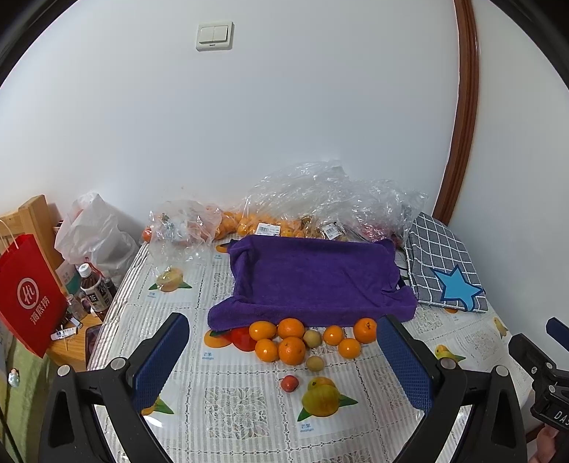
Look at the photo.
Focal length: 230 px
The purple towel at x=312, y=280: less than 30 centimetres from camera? no
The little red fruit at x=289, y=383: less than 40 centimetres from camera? yes
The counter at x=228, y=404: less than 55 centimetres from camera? yes
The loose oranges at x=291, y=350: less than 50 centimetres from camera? yes
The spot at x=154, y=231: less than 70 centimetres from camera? yes
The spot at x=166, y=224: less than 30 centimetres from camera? no
